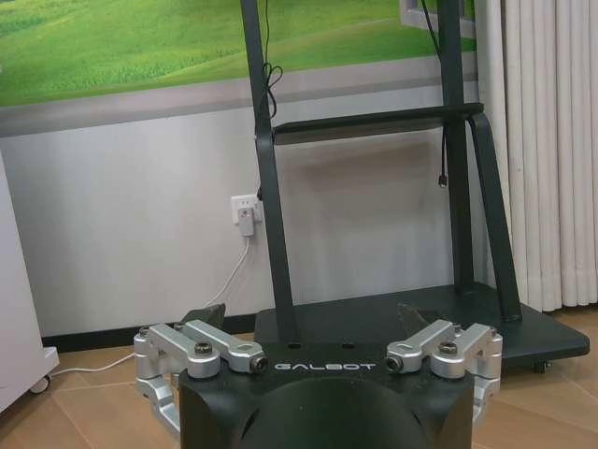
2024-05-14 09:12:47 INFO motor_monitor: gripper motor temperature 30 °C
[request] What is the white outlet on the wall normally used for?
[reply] It is used to supply electricity to devices that are plugged into it.
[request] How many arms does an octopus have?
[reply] An octopus has eight arms.
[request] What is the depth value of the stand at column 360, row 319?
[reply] 964 mm
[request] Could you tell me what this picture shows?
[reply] It shows a black gripper with silver jointed fingers facing a dark rolling stand by a pale wall, with a green grassy picture above, a curtain on the right and a white piece of furniture on the left.
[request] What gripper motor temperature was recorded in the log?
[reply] The log recorded a gripper motor temperature of 30 °C.
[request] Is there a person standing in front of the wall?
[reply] No, there is nobody in front of the wall.
